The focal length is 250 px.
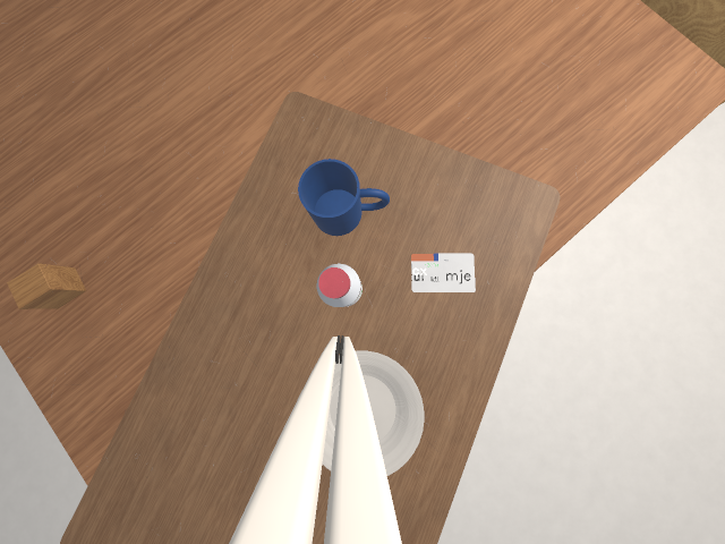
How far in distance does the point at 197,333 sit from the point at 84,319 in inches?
6.63

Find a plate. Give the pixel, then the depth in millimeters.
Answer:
(387, 409), 325 millimeters

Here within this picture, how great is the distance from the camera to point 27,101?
406mm

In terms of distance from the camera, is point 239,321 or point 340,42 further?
point 340,42

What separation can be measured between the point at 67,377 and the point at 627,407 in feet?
5.582

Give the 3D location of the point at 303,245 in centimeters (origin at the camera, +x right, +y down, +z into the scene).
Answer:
(-8.5, -3.8, 36.0)

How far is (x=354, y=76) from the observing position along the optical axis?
0.393 meters

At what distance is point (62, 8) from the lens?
0.426 metres

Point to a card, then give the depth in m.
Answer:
(443, 273), 0.348 m

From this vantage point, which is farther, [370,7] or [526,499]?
[526,499]

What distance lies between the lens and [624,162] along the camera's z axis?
14.29 inches

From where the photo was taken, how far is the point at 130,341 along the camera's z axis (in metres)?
0.352

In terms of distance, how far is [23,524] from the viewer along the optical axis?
105.6 cm

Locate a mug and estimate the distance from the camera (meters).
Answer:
(335, 196), 0.363 meters

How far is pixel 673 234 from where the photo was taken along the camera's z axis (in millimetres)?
1124

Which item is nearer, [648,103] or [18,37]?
[648,103]

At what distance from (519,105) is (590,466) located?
1.394 meters

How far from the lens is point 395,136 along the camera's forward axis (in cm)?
37.6

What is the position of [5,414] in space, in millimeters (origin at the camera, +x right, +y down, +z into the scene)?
(-1577, 627, 1115)

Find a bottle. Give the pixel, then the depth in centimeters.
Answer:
(339, 286), 24.3 centimeters

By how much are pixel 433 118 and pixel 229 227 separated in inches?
13.51

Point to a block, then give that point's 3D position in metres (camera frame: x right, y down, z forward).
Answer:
(45, 287), at (-0.404, 0.020, 0.323)
